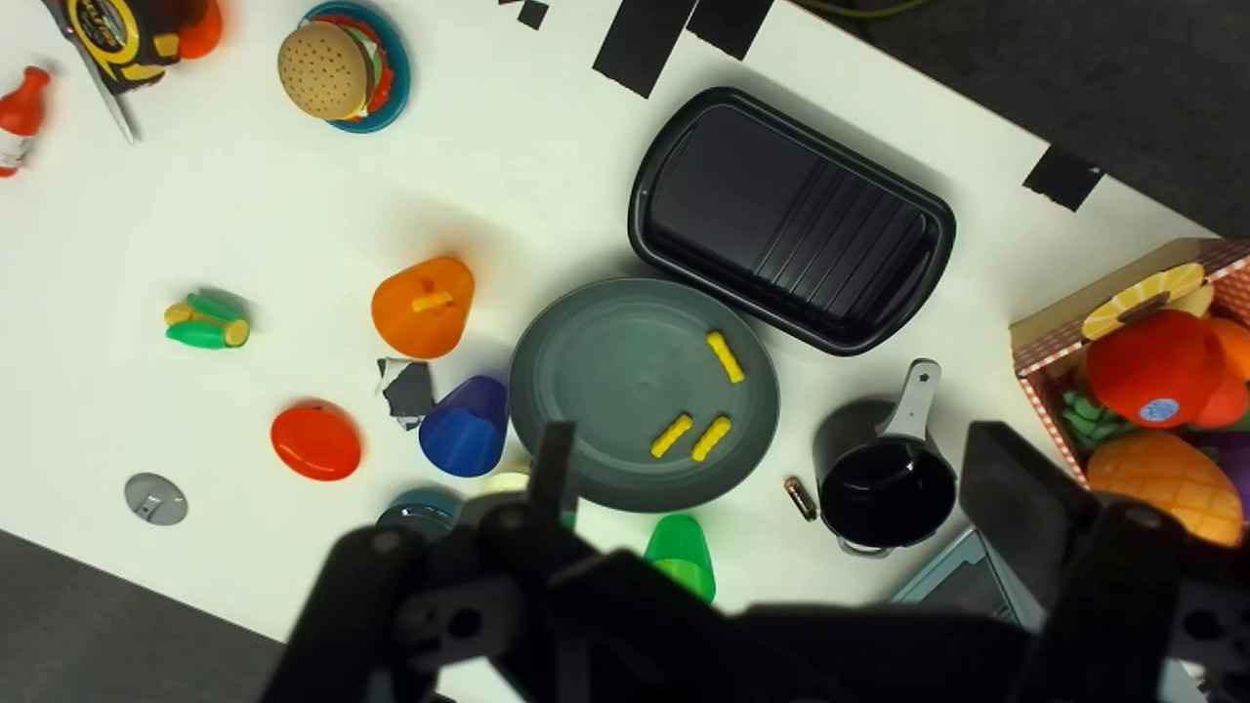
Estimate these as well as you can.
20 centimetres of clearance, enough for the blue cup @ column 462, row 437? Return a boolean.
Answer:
true
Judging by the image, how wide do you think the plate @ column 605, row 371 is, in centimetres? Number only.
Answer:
24.8
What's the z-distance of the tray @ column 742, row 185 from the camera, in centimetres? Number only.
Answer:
57.9
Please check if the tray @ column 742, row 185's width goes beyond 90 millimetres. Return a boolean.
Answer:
true
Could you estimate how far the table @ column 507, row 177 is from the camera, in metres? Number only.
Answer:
0.606
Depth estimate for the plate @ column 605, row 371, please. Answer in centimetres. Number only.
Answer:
67.9
